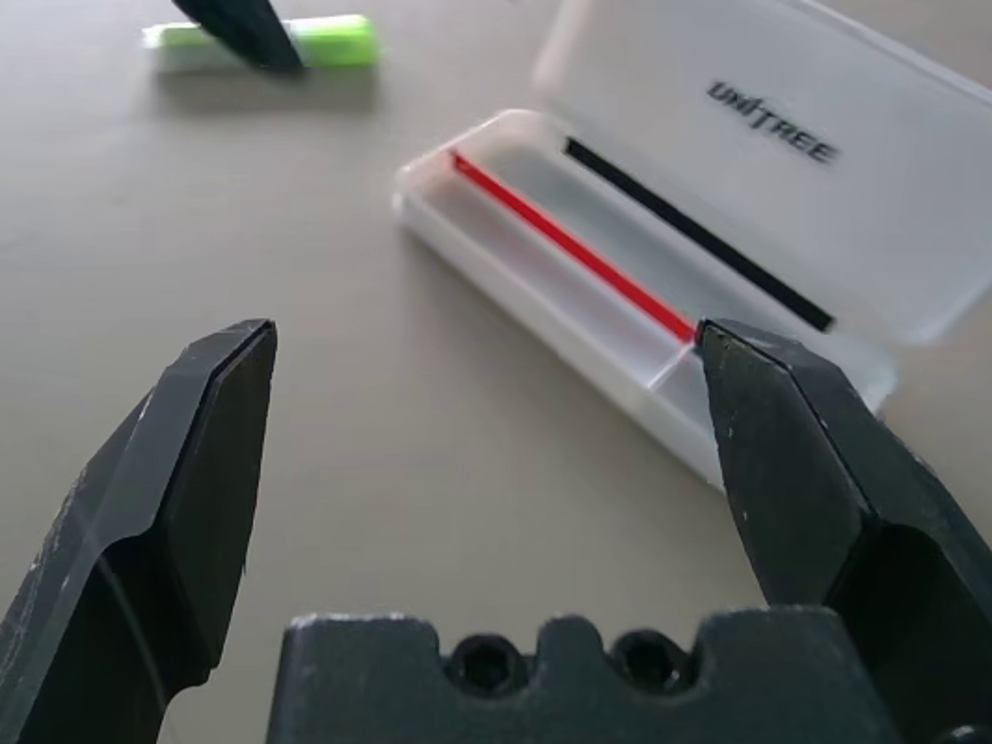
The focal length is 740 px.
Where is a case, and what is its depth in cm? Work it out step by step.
Position in the image: (721, 212)
Edge pixels: (549, 32), (925, 342)
Apparent size = √((925 - 549)² + (342 - 32)²) = 487 px
True size ≈ 19.6 cm
Distance from the camera = focal length · true size / apparent size = 740 · 19.6 / 487 = 29.8 cm
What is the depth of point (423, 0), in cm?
42.5
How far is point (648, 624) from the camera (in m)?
0.217
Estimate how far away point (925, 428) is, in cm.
26.9
